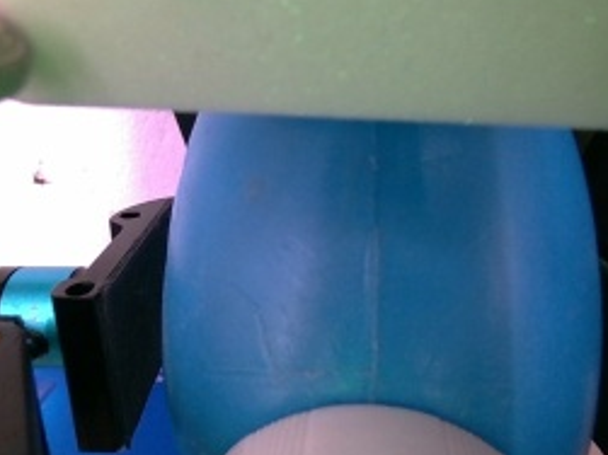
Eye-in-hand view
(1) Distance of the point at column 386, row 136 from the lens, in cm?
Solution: Somewhere near 6.0 centimeters.
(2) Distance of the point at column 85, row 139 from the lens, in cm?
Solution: Somewhere near 25.5 centimeters.
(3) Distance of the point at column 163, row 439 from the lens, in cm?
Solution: Somewhere near 21.9 centimeters.
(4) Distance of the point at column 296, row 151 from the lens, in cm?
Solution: Somewhere near 6.2 centimeters.
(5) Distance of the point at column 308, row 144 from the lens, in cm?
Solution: Somewhere near 6.2 centimeters.
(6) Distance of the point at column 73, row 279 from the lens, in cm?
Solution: Somewhere near 8.2 centimeters.
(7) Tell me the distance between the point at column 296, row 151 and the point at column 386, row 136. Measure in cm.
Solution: Best guess: 1.0 centimeters.
